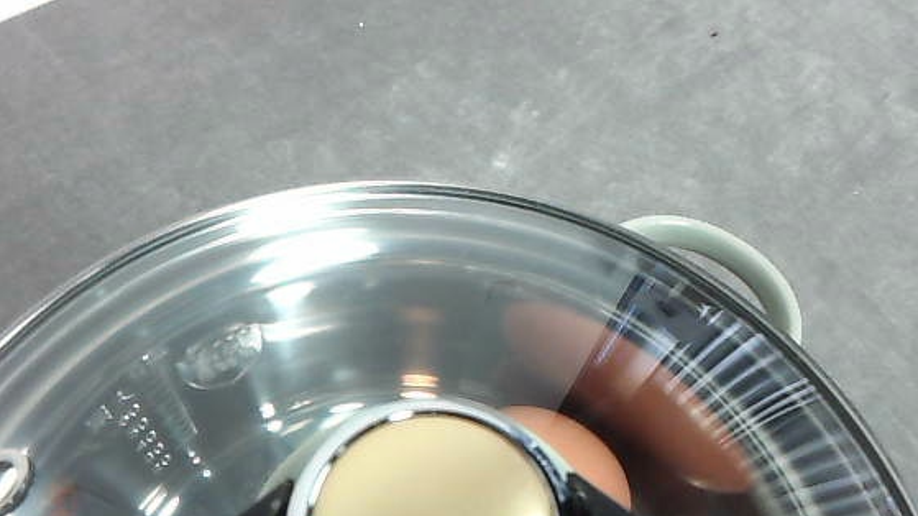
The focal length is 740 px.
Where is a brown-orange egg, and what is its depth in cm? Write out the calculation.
Pixel: (583, 449)
Edges: (529, 405), (629, 490)
Apparent size = sqrt((629 - 529)^2 + (490 - 405)^2) = 131 px
Physical size ≈ 4.0 cm
Depth = focal length * physical size / apparent size = 740 * 4.0 / 131 = 22.6 cm
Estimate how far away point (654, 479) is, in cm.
22.8
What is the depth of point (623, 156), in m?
0.42
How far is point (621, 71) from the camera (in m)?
0.45
